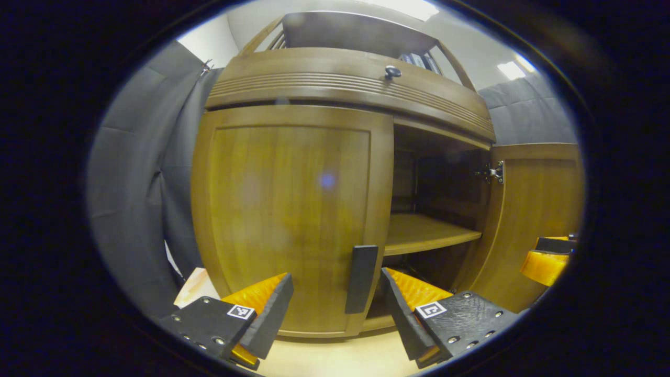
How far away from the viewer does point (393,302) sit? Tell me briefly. Its depth is about 91 millimeters.
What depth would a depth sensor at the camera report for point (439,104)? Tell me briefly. Estimated at 218 millimeters.
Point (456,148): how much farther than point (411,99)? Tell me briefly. 108 millimeters behind.
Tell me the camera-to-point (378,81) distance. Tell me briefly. Looks like 206 millimeters.
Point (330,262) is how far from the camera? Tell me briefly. It's 221 millimeters away.
